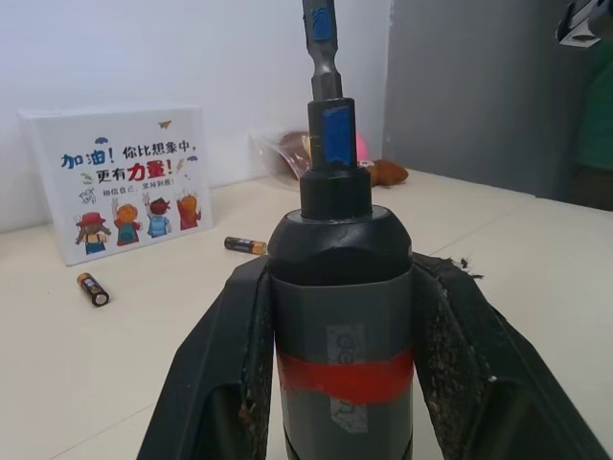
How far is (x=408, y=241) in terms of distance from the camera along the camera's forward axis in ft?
0.273

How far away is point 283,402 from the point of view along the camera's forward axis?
95mm

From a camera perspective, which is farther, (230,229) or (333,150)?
(230,229)

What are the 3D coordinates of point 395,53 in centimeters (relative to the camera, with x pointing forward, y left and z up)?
(86.2, -20.2, 41.3)

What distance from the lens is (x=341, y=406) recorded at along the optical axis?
8.2 cm

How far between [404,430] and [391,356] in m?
0.024

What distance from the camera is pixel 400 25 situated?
33.03 inches

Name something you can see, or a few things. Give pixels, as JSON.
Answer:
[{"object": "red band", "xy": [344, 372]}]

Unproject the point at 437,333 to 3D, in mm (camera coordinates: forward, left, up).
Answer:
(73, -25, -20)

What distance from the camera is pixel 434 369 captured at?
7.4 cm

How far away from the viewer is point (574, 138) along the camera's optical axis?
82.3cm

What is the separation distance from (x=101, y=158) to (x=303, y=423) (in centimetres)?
38.3

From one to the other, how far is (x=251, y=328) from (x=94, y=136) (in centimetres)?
38.6

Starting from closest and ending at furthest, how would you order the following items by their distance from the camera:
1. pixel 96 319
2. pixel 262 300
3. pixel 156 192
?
pixel 262 300 < pixel 96 319 < pixel 156 192

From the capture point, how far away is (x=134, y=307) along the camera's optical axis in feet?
1.083

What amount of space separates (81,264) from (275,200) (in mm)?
287

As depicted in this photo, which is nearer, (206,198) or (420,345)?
(420,345)

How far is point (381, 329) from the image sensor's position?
78mm
